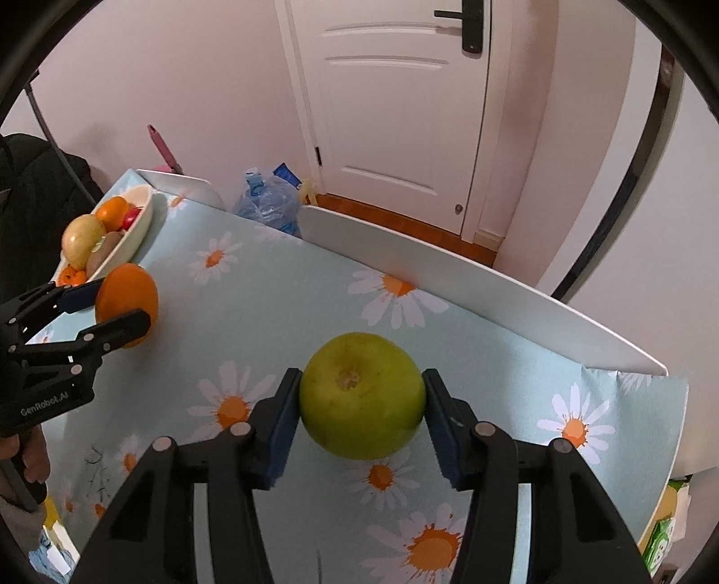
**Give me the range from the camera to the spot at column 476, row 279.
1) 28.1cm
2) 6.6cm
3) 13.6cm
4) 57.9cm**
3

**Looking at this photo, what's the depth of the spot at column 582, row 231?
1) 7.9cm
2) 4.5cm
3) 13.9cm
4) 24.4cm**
3

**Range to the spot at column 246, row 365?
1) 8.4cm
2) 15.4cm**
2

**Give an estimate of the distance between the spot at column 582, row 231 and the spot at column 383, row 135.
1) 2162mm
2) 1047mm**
2

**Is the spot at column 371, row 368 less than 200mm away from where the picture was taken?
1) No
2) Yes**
2

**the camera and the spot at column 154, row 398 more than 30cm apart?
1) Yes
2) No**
2

